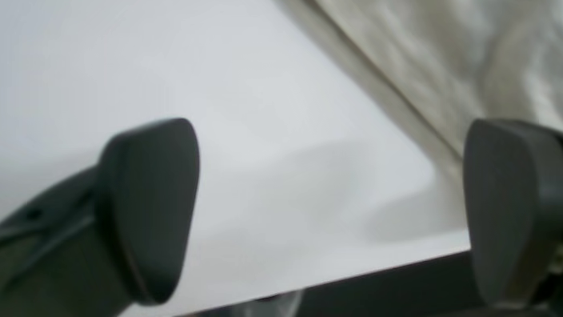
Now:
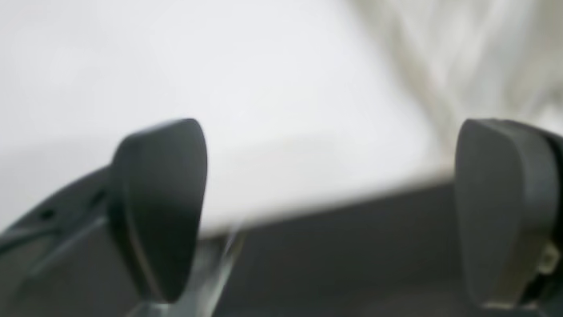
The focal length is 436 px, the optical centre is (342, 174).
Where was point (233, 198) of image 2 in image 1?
[296, 271]
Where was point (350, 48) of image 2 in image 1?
[388, 146]
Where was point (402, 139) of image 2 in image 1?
[443, 219]
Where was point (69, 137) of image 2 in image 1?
hidden
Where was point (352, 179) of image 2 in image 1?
[400, 254]
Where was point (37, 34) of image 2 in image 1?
hidden
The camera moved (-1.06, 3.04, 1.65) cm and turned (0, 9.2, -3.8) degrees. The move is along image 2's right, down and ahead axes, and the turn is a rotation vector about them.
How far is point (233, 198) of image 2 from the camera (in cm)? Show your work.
Same point in image 1: (296, 271)
Lens distortion: small
Without the rotation = (296, 271) rotated by (0, -9.2, 3.8) degrees = (217, 268)
Disparity in y = 268 - 198 = 70 px
Pixels from centre = 268 - 174 = 94 px
Depth = (focal length * move down - pixels from centre * move ahead) / disparity = (436 * 3.04 - 94 * 1.65) / 70 = (1325.44 - 155.1) / 70 = 1170.34 / 70 = 16.7 cm
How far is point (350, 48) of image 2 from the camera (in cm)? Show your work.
Same point in image 1: (388, 146)
Lens distortion: small
Without the rotation = (388, 146) rotated by (0, -9.2, 3.8) degrees = (320, 147)
Disparity in y = 147 - 48 = 99 px
Pixels from centre = 147 - 174 = -27 px
Depth = (focal length * move down - pixels from centre * move ahead) / disparity = (436 * 3.04 - (-27) * 1.65) / 99 = (1325.44 - (-44.55)) / 99 = 1369.99 / 99 = 13.8 cm
